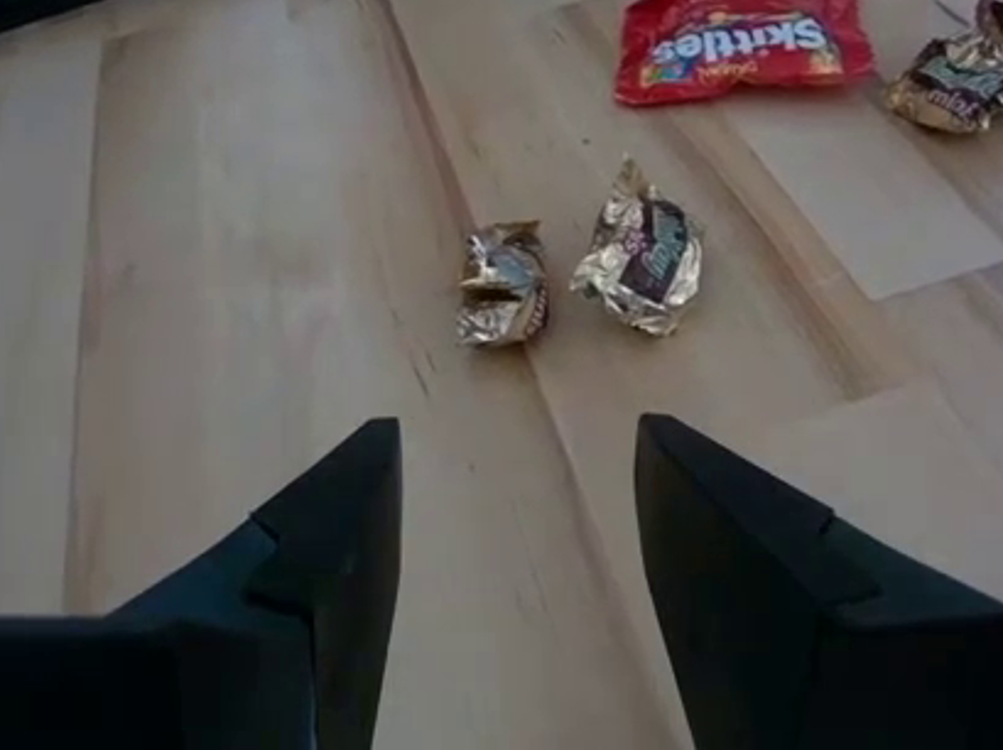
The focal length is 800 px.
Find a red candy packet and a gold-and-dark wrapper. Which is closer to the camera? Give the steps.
Red candy packet: pixel (729, 28), depth ≈ 28.0 cm
Gold-and-dark wrapper: pixel (638, 273), depth ≈ 21.6 cm
Compare the depths: 21.6 < 28.0
Closer: gold-and-dark wrapper
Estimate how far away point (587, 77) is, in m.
0.297
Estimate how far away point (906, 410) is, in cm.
19.5
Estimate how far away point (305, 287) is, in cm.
26.0
